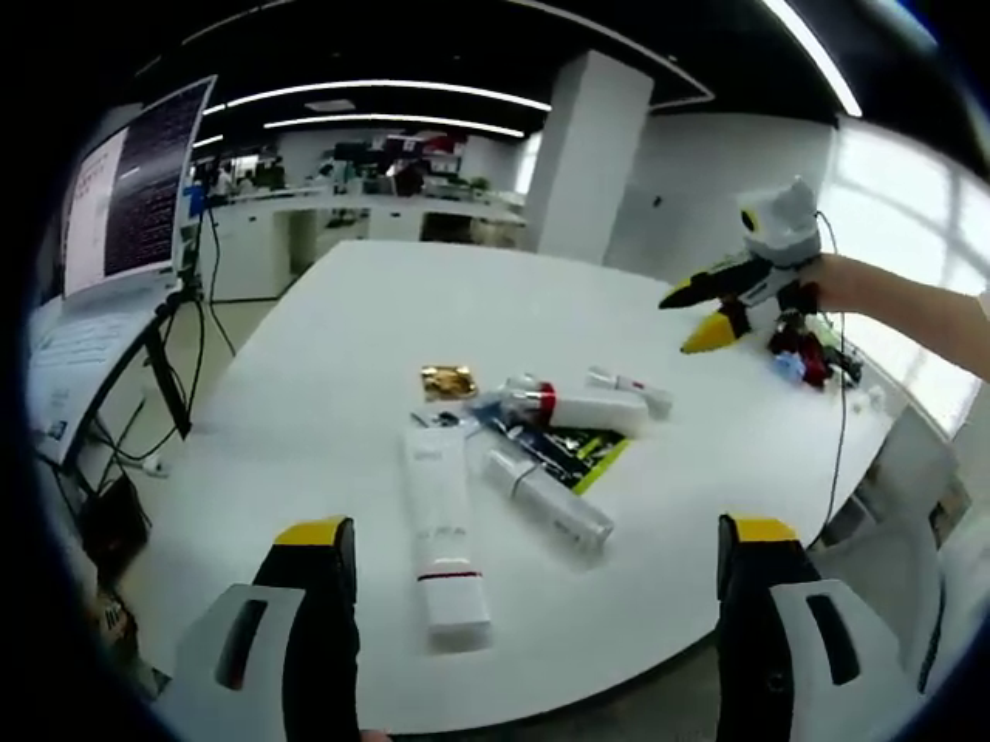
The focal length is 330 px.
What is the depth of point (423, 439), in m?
0.275
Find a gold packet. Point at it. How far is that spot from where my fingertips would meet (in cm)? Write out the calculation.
Where the fingertips would meet: at (520, 507), depth ~ 12.4 cm
Gold packet: at (444, 382), depth ~ 38.1 cm
Forward = object depth - fingertip depth = 38.1 - 12.4 = 25.7 cm
Right of the fingertips ~ -9.5 cm
Down from the fingertips ~ -4.8 cm
Straight-line distance = sqrt(forward**2 + right**2 + down**2) = sqrt(25.7**2 + (-9.5)**2 + (-4.8)**2) = 27.8 cm
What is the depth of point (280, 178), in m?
3.227
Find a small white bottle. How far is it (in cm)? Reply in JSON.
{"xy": [517, 475], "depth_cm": 25.6}
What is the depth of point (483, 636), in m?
0.162
